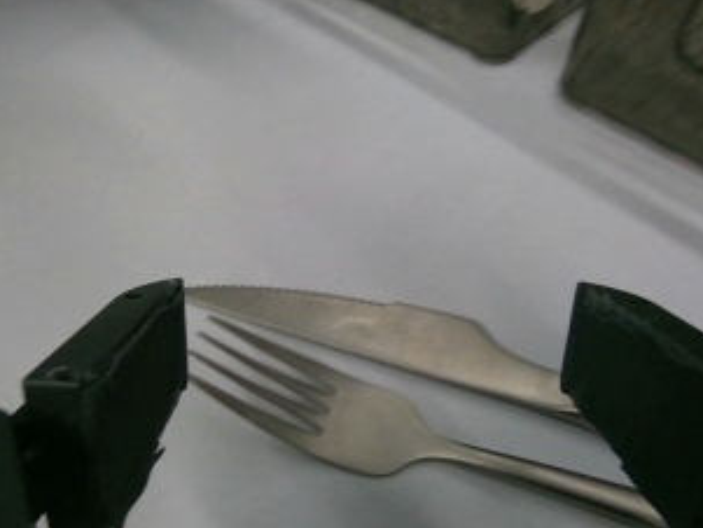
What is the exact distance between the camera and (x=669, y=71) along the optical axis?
0.537 ft

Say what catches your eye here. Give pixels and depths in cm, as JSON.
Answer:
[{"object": "steel table knife", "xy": [391, 332], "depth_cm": 14.8}, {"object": "steel fork", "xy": [356, 419], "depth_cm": 13.5}]

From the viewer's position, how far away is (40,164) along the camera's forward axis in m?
0.204

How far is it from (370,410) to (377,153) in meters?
0.098

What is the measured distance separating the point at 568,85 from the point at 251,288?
0.140m

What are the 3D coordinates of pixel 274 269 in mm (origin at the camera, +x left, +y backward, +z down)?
(25, -165, 2)

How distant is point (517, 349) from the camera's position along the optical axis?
144mm

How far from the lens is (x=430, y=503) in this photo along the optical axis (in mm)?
122

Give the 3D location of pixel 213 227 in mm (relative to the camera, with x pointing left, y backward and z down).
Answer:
(49, -177, -13)

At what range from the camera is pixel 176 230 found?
178 millimetres

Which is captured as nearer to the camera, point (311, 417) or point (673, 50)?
point (311, 417)

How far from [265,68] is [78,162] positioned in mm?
90

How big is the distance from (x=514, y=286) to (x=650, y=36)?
0.289ft

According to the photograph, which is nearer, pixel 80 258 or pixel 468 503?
pixel 468 503

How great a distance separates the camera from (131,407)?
70 millimetres

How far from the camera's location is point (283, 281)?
0.531 feet

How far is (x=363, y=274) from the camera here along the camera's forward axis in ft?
0.530

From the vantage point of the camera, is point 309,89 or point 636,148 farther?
point 309,89
